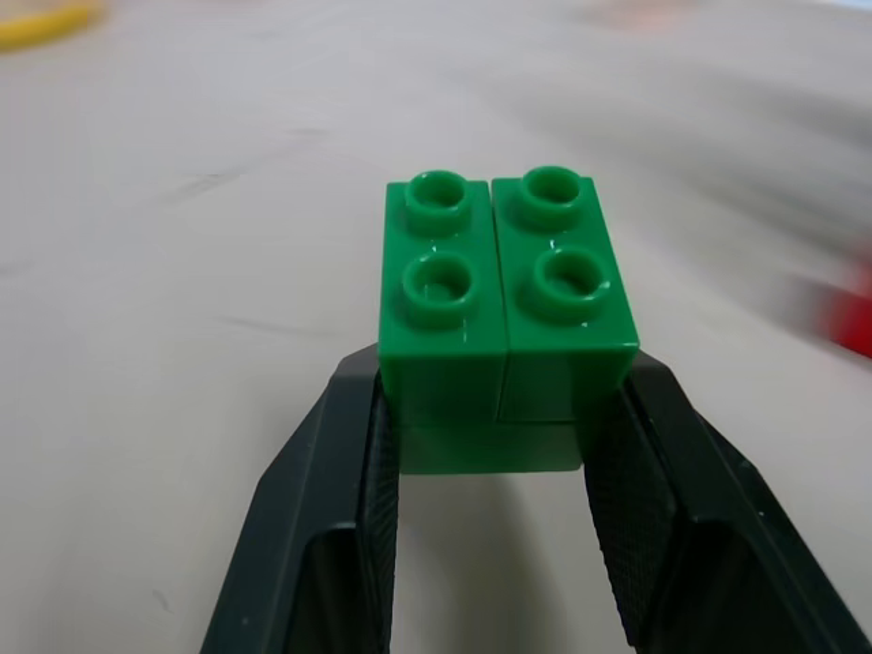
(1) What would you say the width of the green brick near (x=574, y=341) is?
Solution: 0.6 inches
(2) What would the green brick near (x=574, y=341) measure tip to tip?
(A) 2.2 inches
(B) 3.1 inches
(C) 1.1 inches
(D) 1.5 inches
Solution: (D) 1.5 inches
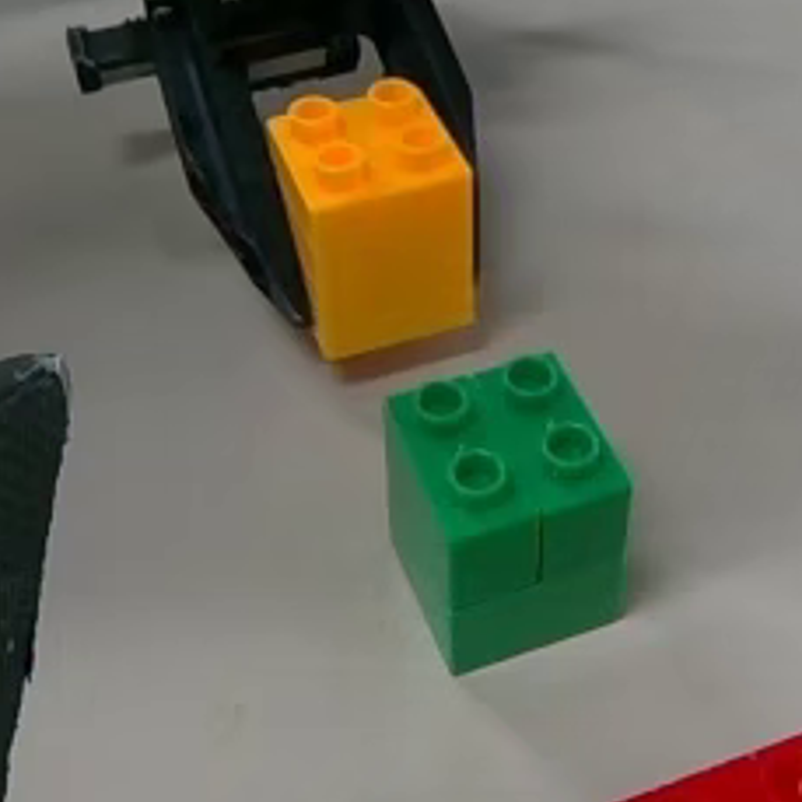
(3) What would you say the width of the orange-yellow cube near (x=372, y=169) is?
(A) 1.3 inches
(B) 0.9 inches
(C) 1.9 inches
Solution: (A) 1.3 inches
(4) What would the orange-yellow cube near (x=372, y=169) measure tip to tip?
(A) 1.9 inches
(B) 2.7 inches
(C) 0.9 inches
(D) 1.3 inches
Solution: (A) 1.9 inches
